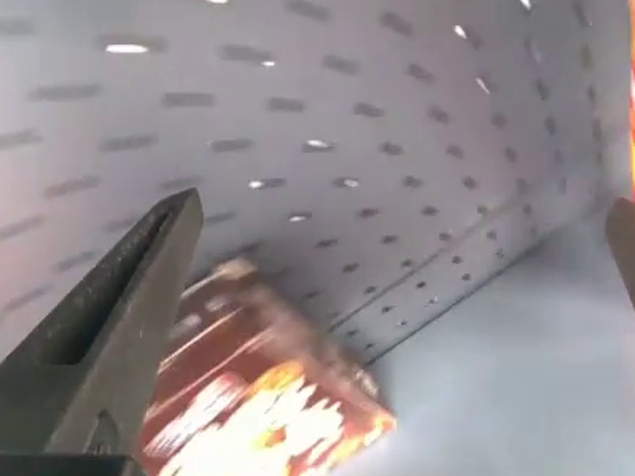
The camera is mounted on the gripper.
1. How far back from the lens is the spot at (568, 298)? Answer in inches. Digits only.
11.5
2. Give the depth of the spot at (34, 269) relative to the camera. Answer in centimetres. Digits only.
20.1
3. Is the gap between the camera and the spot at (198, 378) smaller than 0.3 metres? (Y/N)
Y
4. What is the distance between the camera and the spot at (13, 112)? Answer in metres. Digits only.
0.164
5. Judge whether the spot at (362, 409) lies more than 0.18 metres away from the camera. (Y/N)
Y
